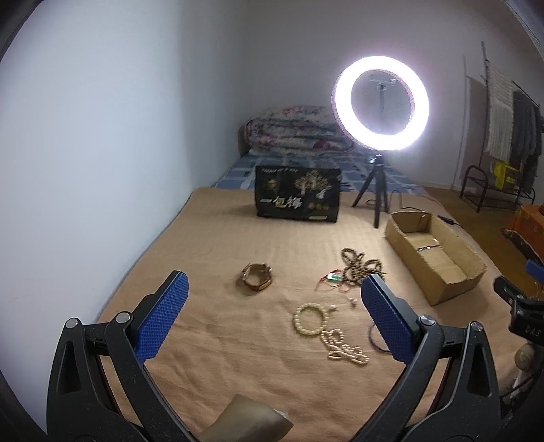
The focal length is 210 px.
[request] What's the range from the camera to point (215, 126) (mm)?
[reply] 885 millimetres.
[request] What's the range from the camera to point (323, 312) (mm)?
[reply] 316 millimetres.
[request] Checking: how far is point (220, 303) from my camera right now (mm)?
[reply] 338 millimetres.
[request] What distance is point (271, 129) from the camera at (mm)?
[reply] 1223 millimetres.
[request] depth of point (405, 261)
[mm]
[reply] 390 millimetres.
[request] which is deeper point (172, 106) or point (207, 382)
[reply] Point (172, 106).
